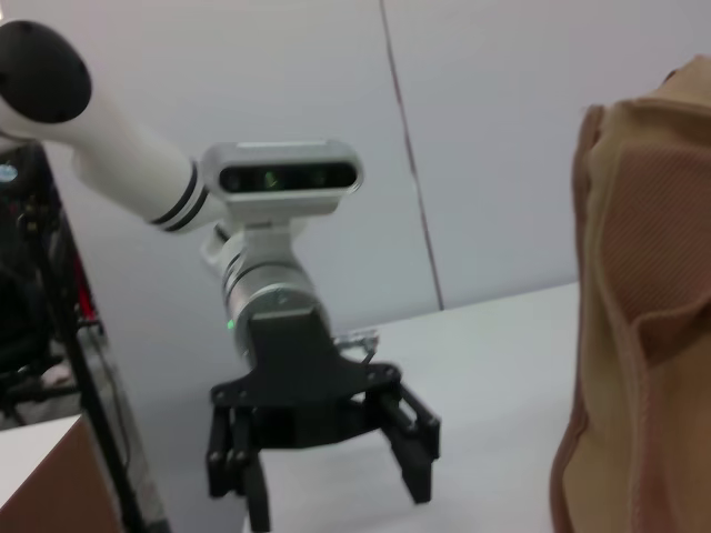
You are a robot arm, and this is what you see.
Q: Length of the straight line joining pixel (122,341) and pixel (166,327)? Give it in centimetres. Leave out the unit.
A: 6.2
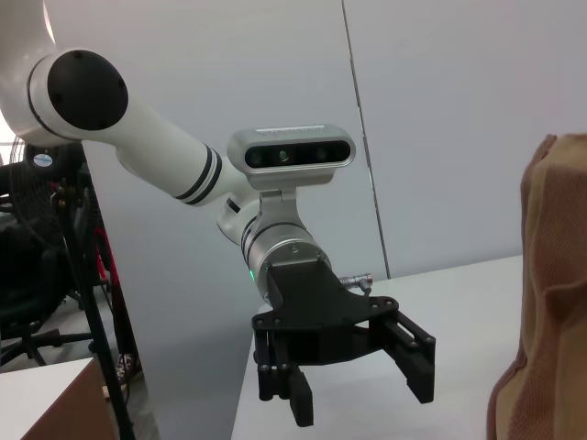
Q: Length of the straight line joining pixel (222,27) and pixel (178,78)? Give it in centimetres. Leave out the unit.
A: 10.4
